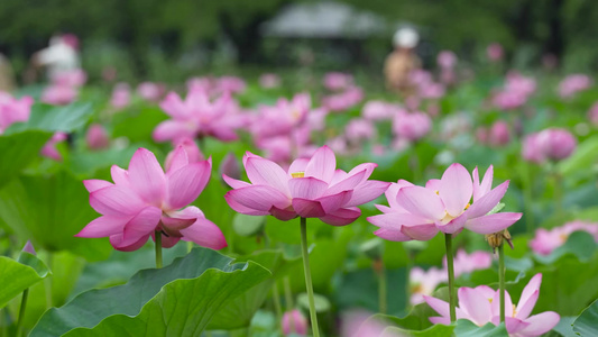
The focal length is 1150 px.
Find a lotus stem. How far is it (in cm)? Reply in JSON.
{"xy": [450, 275], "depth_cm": 175.8}
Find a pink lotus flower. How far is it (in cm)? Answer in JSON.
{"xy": [304, 189], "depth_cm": 174.9}
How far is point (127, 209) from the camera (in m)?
1.833
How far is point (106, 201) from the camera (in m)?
1.809
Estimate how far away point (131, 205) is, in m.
1.835
